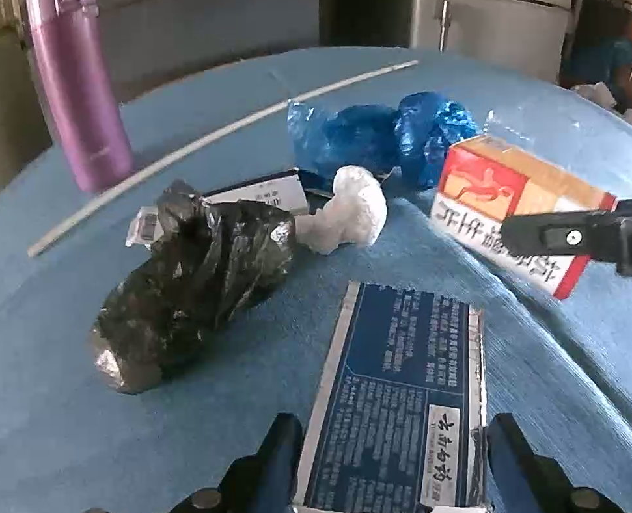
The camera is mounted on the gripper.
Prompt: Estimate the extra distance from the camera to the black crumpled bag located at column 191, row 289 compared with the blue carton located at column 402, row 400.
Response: About 1.6 inches

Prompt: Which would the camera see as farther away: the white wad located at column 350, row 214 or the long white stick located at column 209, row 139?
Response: The long white stick

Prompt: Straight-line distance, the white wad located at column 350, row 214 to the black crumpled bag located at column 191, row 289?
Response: About 3.9 inches

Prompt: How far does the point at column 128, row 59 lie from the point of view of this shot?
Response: About 24.6 inches

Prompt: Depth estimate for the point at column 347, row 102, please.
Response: About 16.7 inches

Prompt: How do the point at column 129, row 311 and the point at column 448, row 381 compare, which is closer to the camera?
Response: The point at column 448, row 381

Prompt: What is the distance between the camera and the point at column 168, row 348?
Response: About 6.2 inches

